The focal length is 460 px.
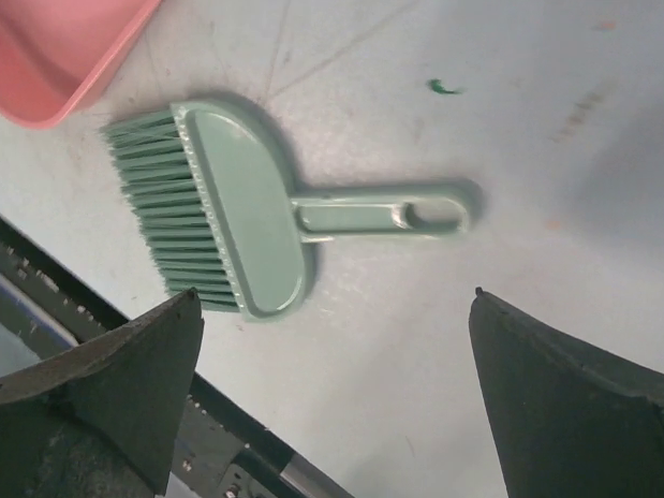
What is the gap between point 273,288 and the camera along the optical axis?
0.818 ft

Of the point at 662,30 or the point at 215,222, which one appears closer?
the point at 662,30

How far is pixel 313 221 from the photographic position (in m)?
0.22

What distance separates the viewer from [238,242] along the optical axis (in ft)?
0.81

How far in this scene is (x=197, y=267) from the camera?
10.60 inches

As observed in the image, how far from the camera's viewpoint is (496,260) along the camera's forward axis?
0.595 ft

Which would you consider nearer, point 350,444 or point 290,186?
point 290,186

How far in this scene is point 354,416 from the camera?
266 mm

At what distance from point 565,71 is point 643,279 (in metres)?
0.08

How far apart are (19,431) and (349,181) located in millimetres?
154

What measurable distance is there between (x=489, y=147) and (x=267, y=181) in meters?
0.10

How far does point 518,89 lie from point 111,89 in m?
0.20

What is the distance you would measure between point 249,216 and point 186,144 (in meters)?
0.05

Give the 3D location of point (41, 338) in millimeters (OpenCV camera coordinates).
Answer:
(-260, 80, 415)

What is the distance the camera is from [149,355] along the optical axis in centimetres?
10.5

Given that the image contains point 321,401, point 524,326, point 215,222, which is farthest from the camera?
point 321,401

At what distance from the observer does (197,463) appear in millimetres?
379

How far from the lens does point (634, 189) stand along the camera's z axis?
14.7cm

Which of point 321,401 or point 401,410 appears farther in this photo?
point 321,401

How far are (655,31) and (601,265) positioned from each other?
0.08 m

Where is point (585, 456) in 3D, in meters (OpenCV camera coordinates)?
(0.043, 0.035, 0.077)

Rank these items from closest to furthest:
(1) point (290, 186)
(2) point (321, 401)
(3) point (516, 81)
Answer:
(3) point (516, 81) < (1) point (290, 186) < (2) point (321, 401)

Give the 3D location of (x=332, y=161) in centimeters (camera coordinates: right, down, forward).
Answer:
(0.0, -3.7, 19.8)
